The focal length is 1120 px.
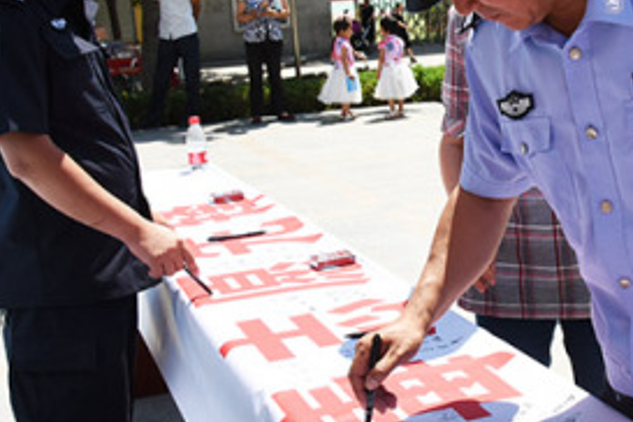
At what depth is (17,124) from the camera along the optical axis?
264 centimetres

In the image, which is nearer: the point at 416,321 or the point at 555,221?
the point at 416,321

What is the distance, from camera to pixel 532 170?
2050 millimetres

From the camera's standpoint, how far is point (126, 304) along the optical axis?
2907mm

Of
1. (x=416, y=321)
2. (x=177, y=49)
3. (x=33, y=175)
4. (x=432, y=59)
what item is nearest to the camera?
(x=416, y=321)

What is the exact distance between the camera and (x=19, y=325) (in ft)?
9.24

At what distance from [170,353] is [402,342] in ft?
4.68

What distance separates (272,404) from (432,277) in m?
0.42

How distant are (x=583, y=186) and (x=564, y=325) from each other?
1399 millimetres

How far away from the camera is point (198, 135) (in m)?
5.23

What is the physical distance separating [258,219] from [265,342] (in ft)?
4.99

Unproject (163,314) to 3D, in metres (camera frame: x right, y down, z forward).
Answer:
(-0.46, 0.31, 3.47)

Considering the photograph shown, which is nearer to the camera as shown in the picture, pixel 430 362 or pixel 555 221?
pixel 430 362

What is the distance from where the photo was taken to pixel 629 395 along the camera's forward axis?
6.52ft

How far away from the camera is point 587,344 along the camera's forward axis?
3193 millimetres

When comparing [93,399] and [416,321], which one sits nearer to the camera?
[416,321]

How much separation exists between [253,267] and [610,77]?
188cm

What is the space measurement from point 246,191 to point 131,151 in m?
1.76

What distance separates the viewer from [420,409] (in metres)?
2.22

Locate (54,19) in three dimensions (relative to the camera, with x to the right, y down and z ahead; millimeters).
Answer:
(-633, -467, 2760)

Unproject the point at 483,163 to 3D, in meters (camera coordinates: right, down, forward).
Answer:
(0.34, -0.10, 2.23)

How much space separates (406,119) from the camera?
12.6 metres

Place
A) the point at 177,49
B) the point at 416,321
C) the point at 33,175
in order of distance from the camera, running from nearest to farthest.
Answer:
the point at 416,321, the point at 33,175, the point at 177,49
